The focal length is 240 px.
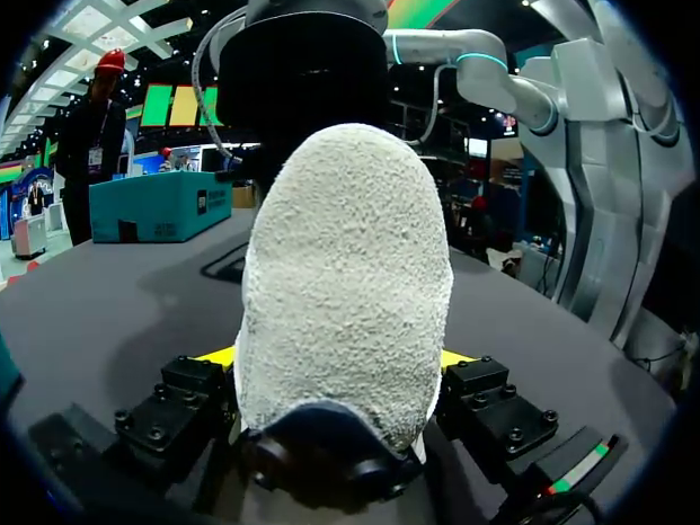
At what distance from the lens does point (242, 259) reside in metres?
0.336

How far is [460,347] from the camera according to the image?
17.7 centimetres

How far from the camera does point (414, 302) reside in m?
0.058

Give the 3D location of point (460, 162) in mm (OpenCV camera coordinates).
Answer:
(1390, -1247, 2581)

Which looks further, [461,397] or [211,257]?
[211,257]

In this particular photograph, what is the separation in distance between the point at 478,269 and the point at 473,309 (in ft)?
0.624

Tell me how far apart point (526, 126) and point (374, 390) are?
0.718 m

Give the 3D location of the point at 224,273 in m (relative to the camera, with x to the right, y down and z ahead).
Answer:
(-0.160, 0.014, 0.276)

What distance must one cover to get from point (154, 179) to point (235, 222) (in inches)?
11.95

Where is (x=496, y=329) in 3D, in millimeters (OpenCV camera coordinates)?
(152, 69, 206)

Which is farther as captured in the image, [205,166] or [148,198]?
[205,166]

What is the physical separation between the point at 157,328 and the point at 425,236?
21.1cm

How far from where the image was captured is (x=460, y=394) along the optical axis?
0.061 m

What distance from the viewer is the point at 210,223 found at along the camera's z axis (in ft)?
1.715

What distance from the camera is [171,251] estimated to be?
0.331 meters

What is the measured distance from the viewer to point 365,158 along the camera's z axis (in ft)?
0.196

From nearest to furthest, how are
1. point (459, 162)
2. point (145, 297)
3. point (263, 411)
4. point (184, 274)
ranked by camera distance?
point (263, 411) < point (145, 297) < point (184, 274) < point (459, 162)

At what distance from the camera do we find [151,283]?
21.5cm

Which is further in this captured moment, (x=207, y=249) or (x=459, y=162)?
(x=459, y=162)

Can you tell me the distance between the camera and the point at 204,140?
13.550ft

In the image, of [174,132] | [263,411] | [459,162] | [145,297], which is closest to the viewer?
[263,411]

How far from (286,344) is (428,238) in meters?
0.045

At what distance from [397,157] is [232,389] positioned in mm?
98
